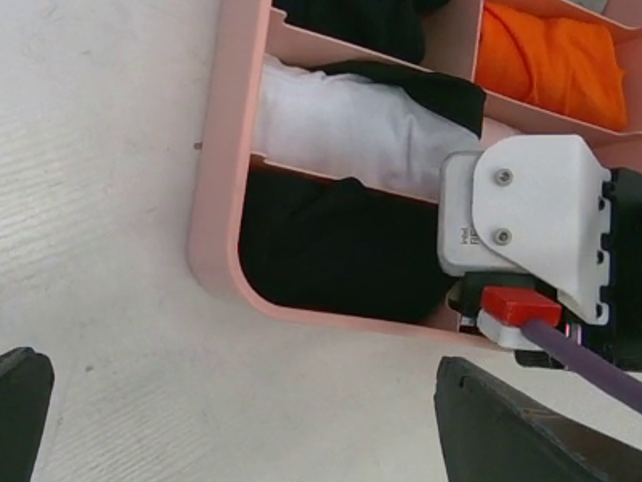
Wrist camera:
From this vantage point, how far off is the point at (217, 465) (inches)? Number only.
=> 13.6
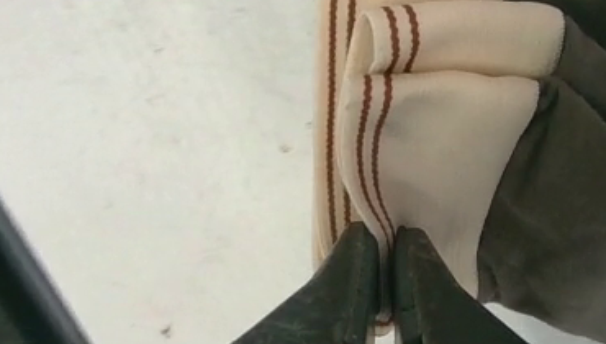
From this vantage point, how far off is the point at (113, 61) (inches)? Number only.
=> 7.8
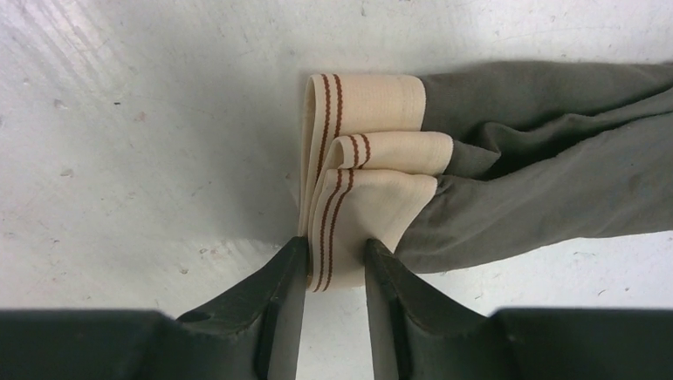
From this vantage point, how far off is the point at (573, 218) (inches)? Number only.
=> 7.0
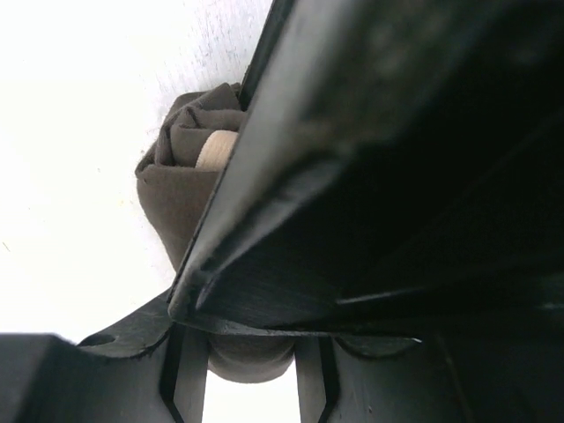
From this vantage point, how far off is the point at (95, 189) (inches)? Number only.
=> 5.7
